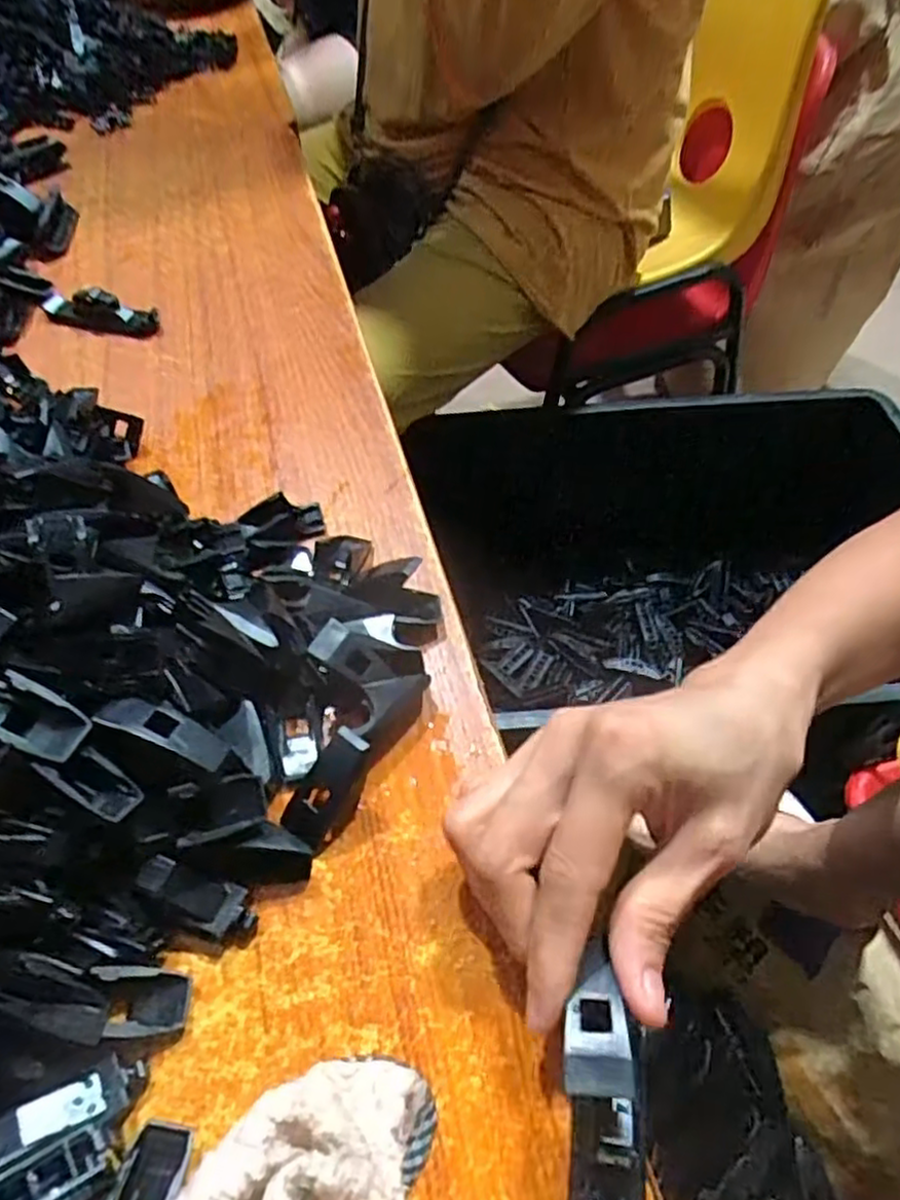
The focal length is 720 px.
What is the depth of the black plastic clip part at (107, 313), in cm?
44.2
